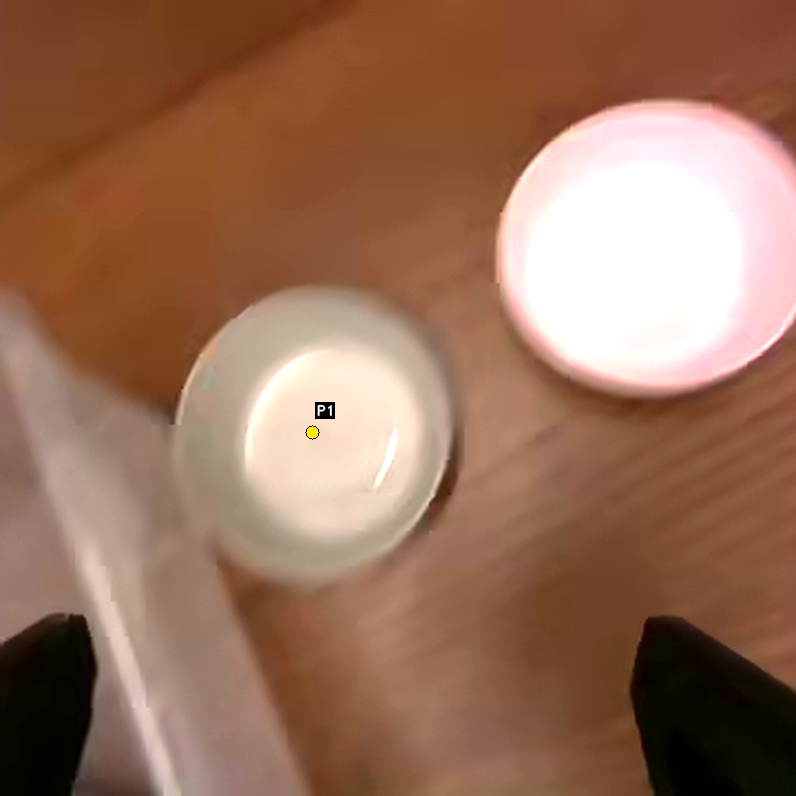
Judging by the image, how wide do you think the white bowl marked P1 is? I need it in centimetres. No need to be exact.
14 centimetres
